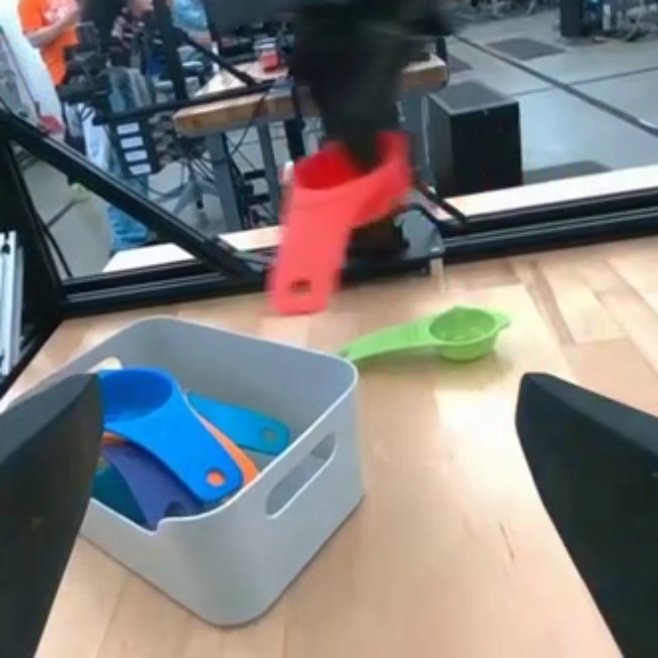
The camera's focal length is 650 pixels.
In the tool frame, the pale grey basket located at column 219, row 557 is offset from the fingertips by 2.9 cm left, 15.8 cm down and 13.7 cm forward.
